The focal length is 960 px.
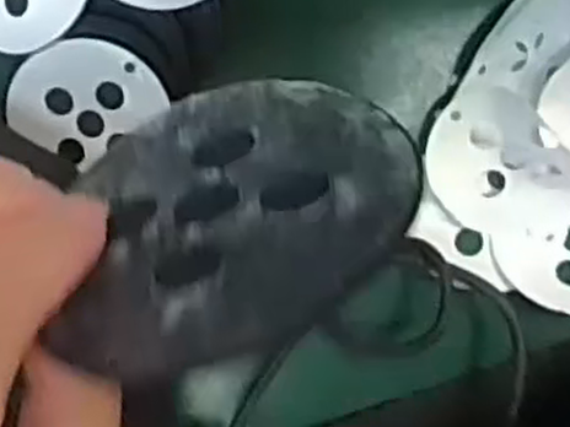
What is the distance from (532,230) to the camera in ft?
1.18

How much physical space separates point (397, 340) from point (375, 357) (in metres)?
0.01

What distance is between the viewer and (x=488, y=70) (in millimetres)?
349

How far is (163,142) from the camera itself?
161 millimetres

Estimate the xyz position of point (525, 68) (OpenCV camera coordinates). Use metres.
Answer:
(0.086, -0.052, 0.354)

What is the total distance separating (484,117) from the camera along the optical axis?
0.34 meters

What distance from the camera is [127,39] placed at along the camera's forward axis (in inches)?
12.94

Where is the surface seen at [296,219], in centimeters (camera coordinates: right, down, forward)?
(0.2, 0.1, 13.5)

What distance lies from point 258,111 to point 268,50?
0.24 meters

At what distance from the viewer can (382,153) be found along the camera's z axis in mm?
143

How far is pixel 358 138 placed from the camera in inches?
5.81

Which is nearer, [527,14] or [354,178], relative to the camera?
[354,178]

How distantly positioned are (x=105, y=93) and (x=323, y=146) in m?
0.20

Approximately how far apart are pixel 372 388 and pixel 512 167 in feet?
0.32

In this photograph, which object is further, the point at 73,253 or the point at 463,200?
the point at 463,200

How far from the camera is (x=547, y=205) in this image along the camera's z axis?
1.172 ft

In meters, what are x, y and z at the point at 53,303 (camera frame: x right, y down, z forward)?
(-0.031, 0.012, 0.128)

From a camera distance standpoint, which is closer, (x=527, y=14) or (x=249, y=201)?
(x=249, y=201)

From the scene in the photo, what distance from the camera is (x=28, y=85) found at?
34.0 centimetres

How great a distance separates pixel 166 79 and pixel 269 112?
184mm

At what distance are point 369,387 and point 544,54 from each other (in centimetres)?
13.8
